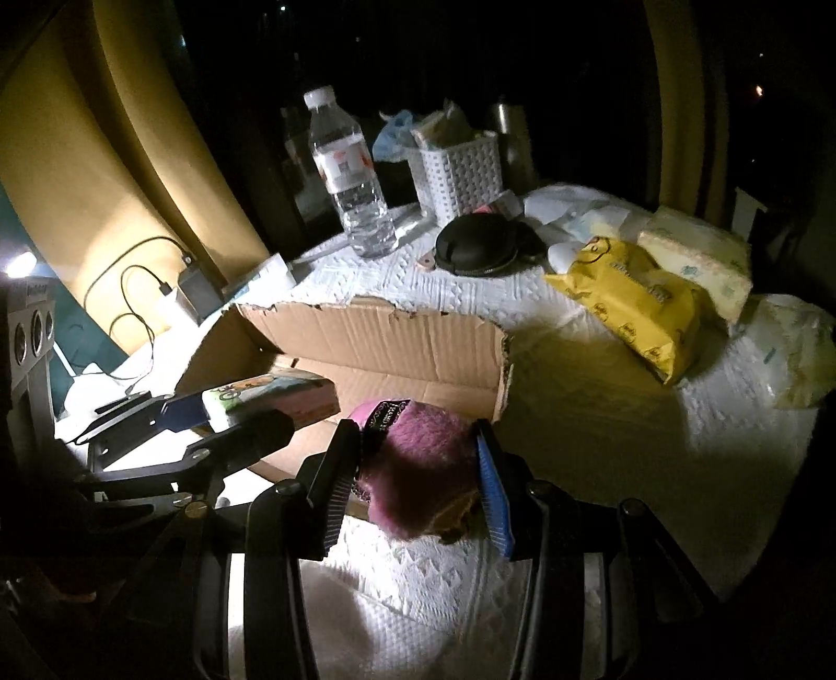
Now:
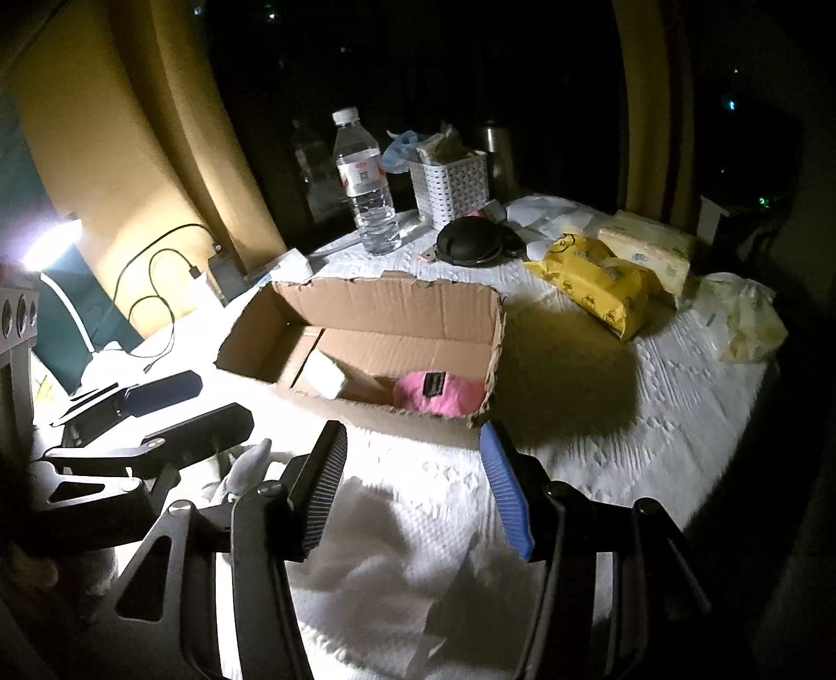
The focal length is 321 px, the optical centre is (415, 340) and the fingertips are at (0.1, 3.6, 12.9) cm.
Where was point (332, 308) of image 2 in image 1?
[303, 337]
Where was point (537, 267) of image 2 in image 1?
[561, 282]
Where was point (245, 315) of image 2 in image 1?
[206, 344]
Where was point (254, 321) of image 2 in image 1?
[219, 349]
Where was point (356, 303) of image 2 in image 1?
[327, 332]
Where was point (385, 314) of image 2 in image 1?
[362, 347]
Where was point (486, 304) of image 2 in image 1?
[488, 342]
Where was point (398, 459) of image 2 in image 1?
[367, 540]
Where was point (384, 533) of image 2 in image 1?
[343, 625]
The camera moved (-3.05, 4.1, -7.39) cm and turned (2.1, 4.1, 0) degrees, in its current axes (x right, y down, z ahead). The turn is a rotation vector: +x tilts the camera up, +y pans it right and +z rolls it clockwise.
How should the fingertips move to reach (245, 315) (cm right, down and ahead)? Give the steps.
Match in image 1: (206, 344)
Lens distortion: too large to triangulate
Depth ≈ 31.1 cm
Right of the camera ≈ -18.3 cm
Down from the camera ≈ -2.7 cm
From the fingertips = (right, down, depth) - fingertips = (-18.3, -2.7, 31.1) - (0.1, 3.6, 12.9) = (-18.4, -6.3, 18.2) cm
Is that point where the fingertips would close? no
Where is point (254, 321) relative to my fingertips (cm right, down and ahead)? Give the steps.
Match in image 1: (219, 349)
Lens distortion: too large to triangulate
Depth ≈ 32.3 cm
Right of the camera ≈ -17.7 cm
Down from the camera ≈ -2.1 cm
From the fingertips = (right, down, depth) - fingertips = (-17.7, -2.1, 32.3) - (0.1, 3.6, 12.9) = (-17.8, -5.7, 19.4) cm
Is that point where the fingertips would close? no
